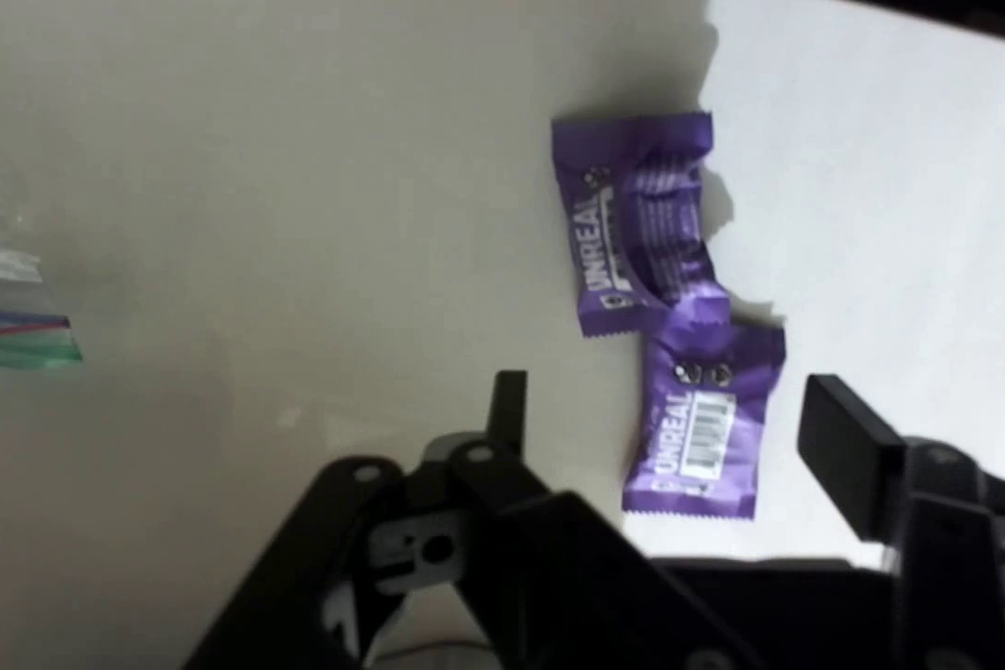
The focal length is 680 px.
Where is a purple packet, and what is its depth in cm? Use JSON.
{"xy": [713, 364], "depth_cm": 22.1}
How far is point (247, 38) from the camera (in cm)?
19.9
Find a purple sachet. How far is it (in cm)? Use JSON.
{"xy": [626, 161], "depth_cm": 20.1}
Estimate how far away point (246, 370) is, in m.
0.23
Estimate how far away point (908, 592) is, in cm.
7.9
